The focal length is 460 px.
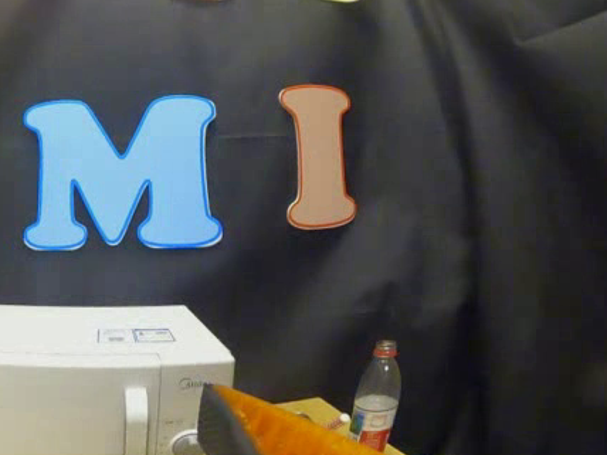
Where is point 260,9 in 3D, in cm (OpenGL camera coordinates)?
(-4.8, 50.6, -86.5)

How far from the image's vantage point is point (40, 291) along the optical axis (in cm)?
68.1

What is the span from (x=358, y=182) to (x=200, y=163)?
1.004 ft

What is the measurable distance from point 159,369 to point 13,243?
1.524 ft

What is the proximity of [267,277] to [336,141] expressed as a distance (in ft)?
1.046

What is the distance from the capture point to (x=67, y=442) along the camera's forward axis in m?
0.364

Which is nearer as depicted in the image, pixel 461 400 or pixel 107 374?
pixel 107 374

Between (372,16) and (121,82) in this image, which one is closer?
(121,82)

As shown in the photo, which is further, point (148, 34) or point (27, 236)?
point (148, 34)

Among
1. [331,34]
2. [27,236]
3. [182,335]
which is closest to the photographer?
[182,335]

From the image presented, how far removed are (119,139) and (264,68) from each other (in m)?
0.323

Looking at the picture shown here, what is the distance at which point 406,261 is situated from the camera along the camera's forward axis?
2.950ft

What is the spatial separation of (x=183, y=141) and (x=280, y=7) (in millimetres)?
406

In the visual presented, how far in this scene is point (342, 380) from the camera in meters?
0.861

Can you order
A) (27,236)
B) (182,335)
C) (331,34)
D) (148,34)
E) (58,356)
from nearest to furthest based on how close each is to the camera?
(58,356), (182,335), (27,236), (148,34), (331,34)

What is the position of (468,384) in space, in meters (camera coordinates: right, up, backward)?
(0.371, -0.345, -0.856)

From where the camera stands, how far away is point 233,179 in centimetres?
80.9

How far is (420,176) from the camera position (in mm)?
916

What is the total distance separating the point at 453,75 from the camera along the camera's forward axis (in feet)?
3.077

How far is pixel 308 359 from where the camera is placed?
0.840 metres

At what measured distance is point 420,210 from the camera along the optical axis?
90.8 centimetres

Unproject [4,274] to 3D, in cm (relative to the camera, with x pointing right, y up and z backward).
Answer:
(-49.3, -9.8, -65.9)

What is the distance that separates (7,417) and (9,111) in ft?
2.041
